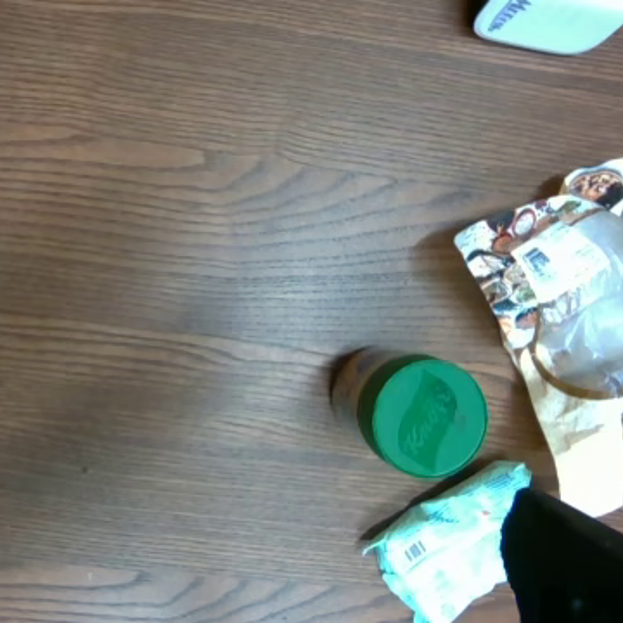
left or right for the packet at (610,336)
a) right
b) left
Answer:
a) right
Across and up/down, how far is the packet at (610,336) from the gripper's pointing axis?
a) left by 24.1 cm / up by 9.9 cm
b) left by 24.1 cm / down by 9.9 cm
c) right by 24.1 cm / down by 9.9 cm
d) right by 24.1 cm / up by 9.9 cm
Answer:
c) right by 24.1 cm / down by 9.9 cm
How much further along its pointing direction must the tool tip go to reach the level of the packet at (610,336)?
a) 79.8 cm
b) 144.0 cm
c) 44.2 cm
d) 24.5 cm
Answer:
d) 24.5 cm
